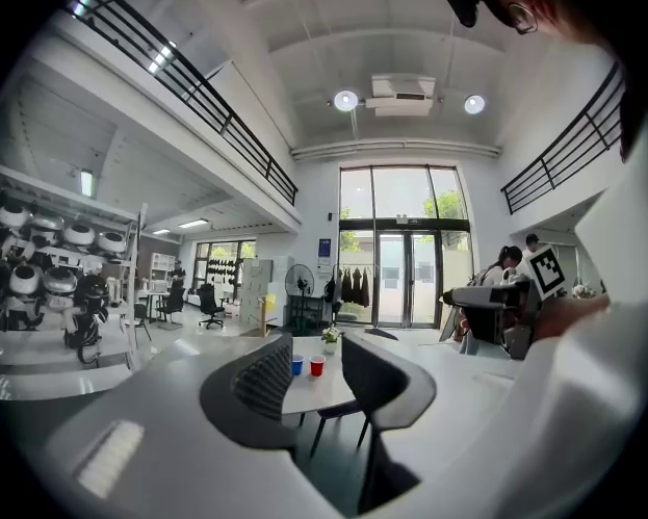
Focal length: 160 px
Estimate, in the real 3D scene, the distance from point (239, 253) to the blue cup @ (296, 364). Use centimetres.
About 509.2 centimetres apart.
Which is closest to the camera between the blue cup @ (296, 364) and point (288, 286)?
The blue cup @ (296, 364), by the look of it.
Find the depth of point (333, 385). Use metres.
Depth: 0.542 metres.
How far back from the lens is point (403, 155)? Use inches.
Looks like 147.4 inches.
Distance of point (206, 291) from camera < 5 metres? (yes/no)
yes
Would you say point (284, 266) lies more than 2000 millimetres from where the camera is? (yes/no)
yes
